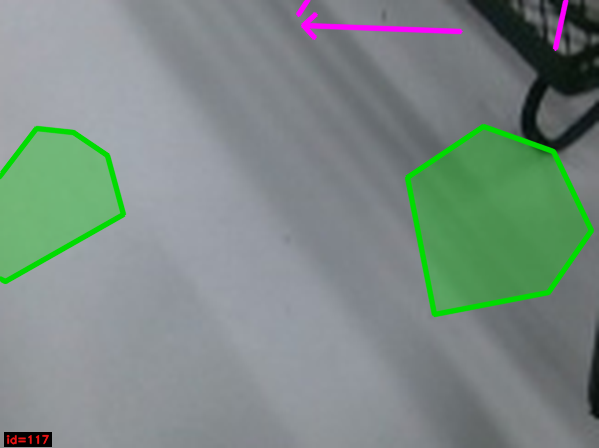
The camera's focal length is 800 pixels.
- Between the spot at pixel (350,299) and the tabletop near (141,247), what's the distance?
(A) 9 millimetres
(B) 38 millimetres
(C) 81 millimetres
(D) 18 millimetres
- B
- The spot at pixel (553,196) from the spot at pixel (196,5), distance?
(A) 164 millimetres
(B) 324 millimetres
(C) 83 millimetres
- C
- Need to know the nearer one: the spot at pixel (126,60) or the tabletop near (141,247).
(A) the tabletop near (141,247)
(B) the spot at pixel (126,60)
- A
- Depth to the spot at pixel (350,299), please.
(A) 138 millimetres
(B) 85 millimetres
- A
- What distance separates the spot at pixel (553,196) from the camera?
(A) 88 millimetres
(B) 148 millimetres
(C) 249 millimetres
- B
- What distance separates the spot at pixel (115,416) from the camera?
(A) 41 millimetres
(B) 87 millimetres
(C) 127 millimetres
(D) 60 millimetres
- C
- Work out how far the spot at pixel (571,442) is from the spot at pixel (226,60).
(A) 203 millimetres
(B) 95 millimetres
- B
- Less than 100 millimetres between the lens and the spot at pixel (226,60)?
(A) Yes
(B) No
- B
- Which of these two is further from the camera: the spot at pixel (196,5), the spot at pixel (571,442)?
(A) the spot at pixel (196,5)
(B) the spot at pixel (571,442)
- A
